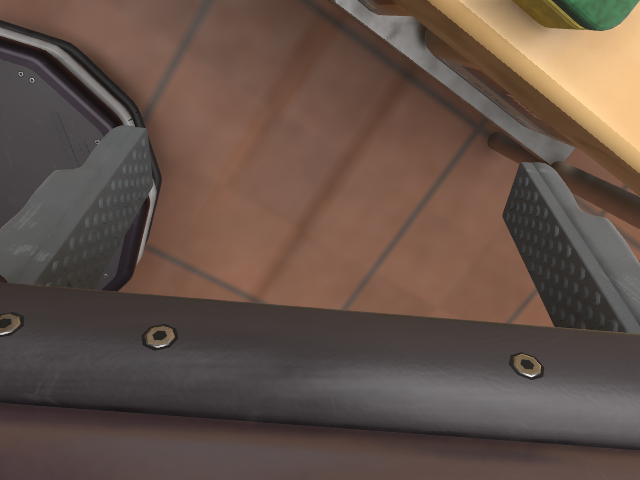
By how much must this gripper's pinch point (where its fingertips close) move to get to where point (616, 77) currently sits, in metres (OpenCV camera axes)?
(0.103, -0.038, 0.028)

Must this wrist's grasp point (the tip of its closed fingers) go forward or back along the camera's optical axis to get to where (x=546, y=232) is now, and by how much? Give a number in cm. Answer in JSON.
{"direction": "back", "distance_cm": 2.7}

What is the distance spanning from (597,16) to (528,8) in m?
0.026

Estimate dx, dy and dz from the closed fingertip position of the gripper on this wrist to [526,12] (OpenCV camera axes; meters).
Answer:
(0.064, -0.055, 0.011)

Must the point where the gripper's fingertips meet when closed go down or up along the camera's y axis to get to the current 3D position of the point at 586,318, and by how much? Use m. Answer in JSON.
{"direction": "down", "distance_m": 0.037}

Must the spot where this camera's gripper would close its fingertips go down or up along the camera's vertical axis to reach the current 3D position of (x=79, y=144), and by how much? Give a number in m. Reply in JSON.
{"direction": "up", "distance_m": 0.122}

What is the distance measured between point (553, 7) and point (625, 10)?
19mm

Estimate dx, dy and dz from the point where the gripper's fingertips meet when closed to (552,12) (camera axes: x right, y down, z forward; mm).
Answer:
(67, -48, -3)

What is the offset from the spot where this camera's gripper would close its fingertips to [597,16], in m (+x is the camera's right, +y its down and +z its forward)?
(0.075, -0.043, -0.014)

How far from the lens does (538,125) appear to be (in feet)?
2.492

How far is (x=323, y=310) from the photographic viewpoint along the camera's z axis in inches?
3.09

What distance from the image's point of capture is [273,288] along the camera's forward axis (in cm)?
122.3

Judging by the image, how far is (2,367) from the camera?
0.065 metres

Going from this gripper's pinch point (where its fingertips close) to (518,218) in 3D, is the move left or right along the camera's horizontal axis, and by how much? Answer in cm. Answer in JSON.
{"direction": "right", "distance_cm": 5.4}

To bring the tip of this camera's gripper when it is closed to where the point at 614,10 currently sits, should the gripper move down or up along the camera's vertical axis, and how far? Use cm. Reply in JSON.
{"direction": "up", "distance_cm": 4.4}

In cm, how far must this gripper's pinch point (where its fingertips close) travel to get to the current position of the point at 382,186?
101.2

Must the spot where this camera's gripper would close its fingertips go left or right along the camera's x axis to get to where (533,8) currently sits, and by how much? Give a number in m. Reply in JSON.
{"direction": "right", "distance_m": 0.064}

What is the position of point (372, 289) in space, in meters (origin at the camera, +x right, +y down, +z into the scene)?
(0.126, 0.119, 1.262)

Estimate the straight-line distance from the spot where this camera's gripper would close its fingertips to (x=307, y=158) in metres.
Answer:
0.962
